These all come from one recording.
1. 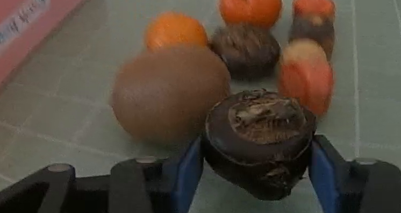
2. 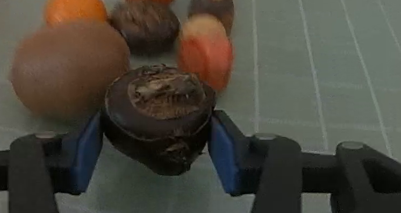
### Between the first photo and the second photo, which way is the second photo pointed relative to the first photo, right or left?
right

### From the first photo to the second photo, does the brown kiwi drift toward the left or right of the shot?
left

